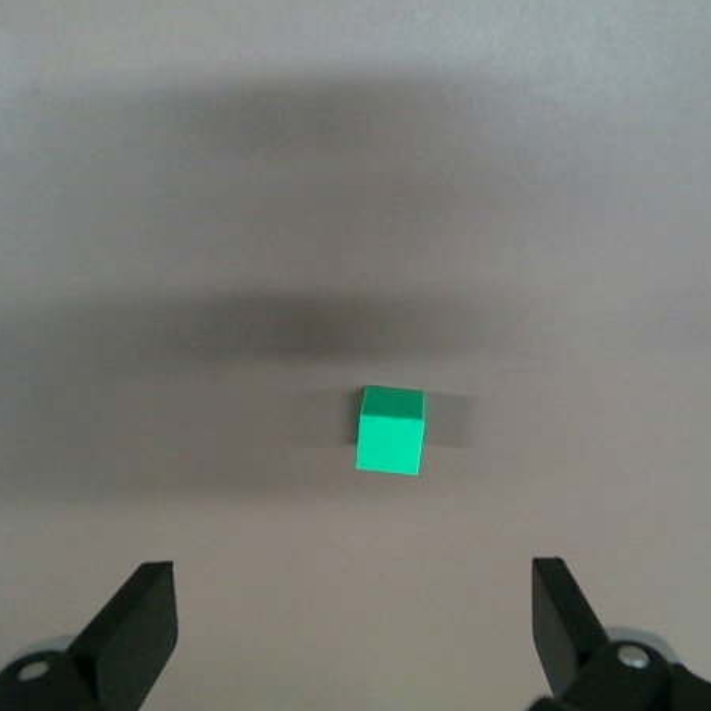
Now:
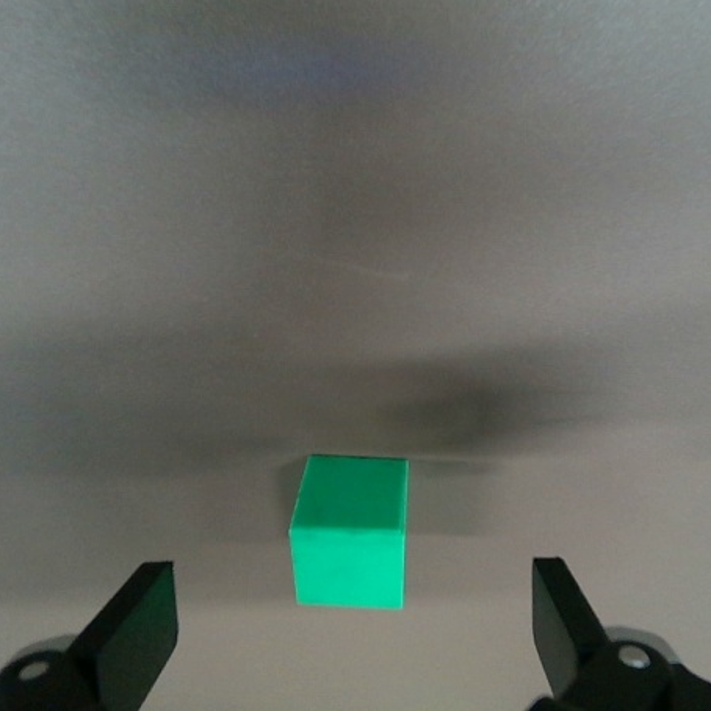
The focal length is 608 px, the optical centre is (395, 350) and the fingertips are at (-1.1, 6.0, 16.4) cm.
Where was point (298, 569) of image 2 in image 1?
[359, 442]
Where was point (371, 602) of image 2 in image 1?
[400, 468]
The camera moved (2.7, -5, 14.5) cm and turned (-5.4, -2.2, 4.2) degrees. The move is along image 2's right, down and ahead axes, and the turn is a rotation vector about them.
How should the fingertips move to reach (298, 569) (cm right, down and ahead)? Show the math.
In image 1: (359, 442)
Lens distortion: small
Corrected for the turn = (359, 442) rotated by (5.4, 2.2, -4.2) degrees = (387, 386)
Parallax in y = 386 − 569 = -183 px
Pixels from centre = 386 − 350 = 36 px
Depth = (focal length × move down − pixels from centre × move ahead) / parallax = (608 × (-5) − 36 × 14.5) / (-183) = (-3040 − 522) / (-183) = -3562 / (-183) = 19.5 cm
Right of the camera = (x − centre x) × depth / focal length = (298 − 395) × 19.5 / 608 = -3.1 cm
Down from the camera = (y − centre y) × depth / focal length = (569 − 350) × 19.5 / 608 = 7.0 cm
Offset = (right, down, depth) − fingertips = (-3.1, 7.0, 19.5) − (-1.1, 6.0, 16.4) = (-2.0, 1.0, 3.1) cm
Between the fingers? no
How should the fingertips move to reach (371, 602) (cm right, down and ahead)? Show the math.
In image 1: (400, 468)
Lens distortion: small
Corrected for the turn = (400, 468) rotated by (5.4, 2.2, -4.2) degrees = (430, 408)
Parallax in y = 408 − 602 = -194 px
Pixels from centre = 408 − 350 = 58 px
Depth = (focal length × move down − pixels from centre × move ahead) / parallax = (608 × (-5) − 58 × 14.5) / (-194) = (-3040 − 841) / (-194) = -3881 / (-194) = 20.0 cm
Right of the camera = (x − centre x) × depth / focal length = (371 − 395) × 20.0 / 608 = -0.8 cm
Down from the camera = (y − centre y) × depth / focal length = (602 − 350) × 20.0 / 608 = 8.3 cm
Offset = (right, down, depth) − fingertips = (-0.8, 8.3, 20.0) − (-1.1, 6.0, 16.4) = (0.3, 2.3, 3.6) cm
Between the fingers? no
